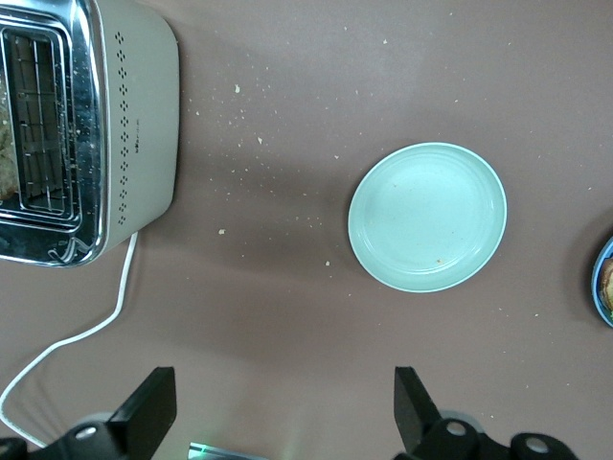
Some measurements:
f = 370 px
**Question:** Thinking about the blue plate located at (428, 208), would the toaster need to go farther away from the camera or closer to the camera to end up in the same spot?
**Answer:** farther

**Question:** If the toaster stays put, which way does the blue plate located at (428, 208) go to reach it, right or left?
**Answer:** left

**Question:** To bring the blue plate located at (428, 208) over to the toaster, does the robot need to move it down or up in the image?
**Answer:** up

